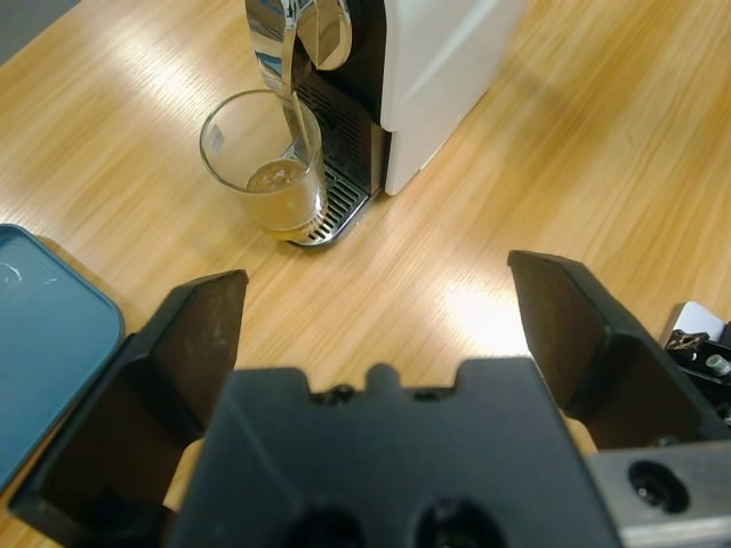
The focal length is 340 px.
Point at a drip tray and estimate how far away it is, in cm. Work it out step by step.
Position in the image: (346, 199)
Opposite edges: (319, 246), (348, 181)
Apparent size = √((348 - 319)² + (246 - 181)²) = 71 px
Physical size ≈ 6.3 cm
Depth = focal length × physical size / apparent size = 340 × 6.3 / 71 = 30.2 cm
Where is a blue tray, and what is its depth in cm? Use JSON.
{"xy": [62, 330], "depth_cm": 27.6}
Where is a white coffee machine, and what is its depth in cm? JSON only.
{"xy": [390, 73], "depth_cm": 17.0}
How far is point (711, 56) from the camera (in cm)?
38.5
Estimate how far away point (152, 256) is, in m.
0.30
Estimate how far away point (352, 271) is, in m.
0.30
